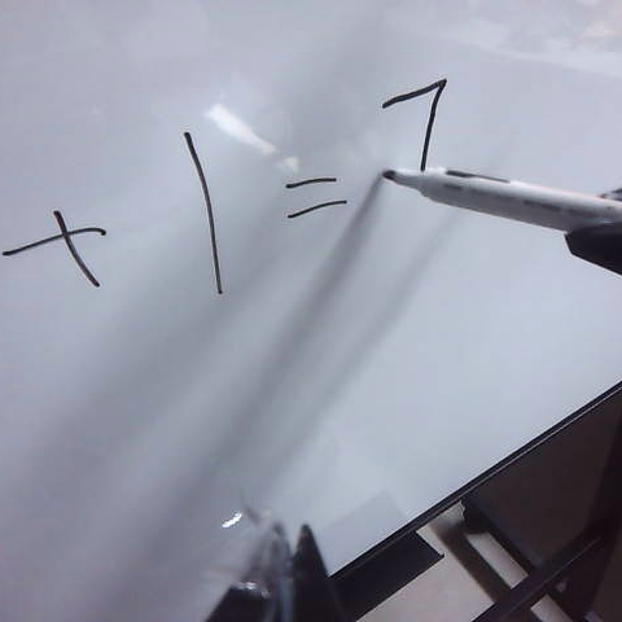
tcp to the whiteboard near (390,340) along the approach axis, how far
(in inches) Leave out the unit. 8.9
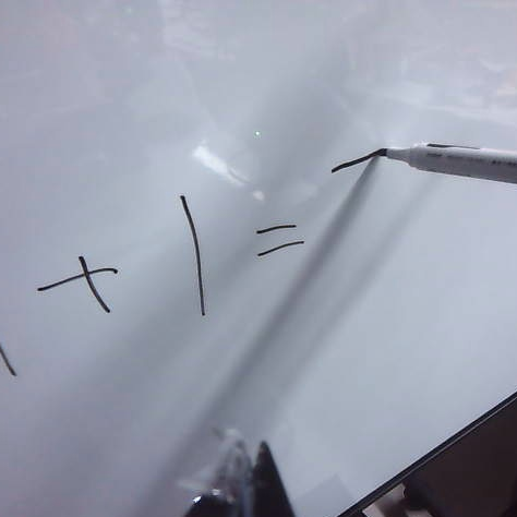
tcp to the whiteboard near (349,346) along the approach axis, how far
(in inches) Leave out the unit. 8.6
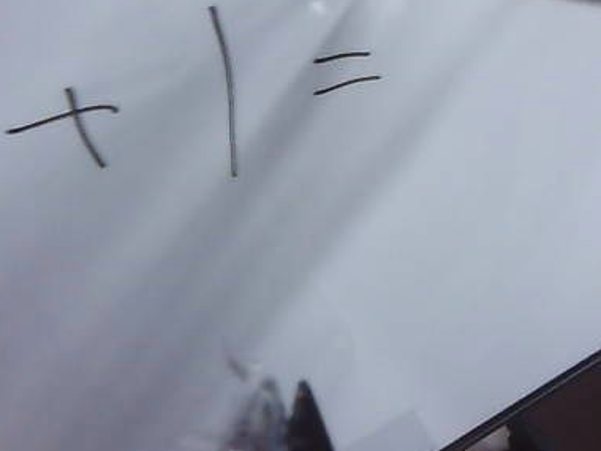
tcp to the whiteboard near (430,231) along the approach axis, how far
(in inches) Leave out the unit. 8.9
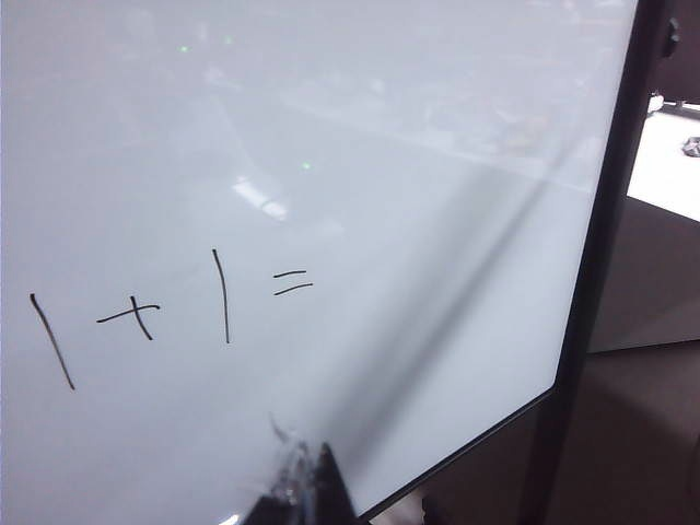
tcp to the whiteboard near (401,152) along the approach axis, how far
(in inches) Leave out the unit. 11.3
